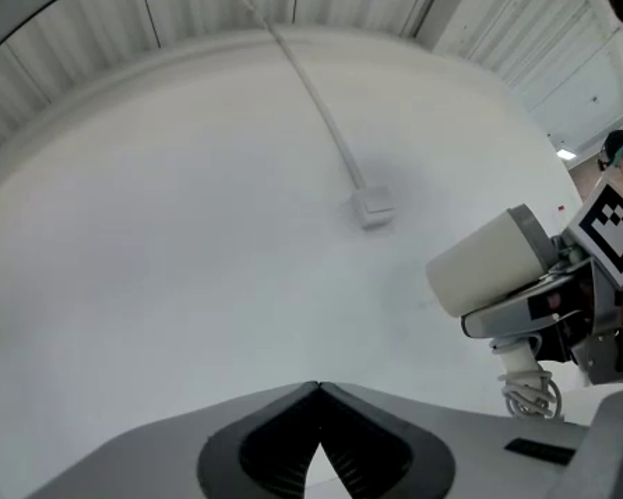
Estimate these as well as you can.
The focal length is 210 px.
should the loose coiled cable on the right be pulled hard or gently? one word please gently
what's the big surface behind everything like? it's a large, plain white wall or panel.
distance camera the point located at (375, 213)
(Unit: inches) 18.4
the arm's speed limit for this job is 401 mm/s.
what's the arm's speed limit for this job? the arm's speed limit is 401 mm/s.
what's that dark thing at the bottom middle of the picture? the gripper's black fingers
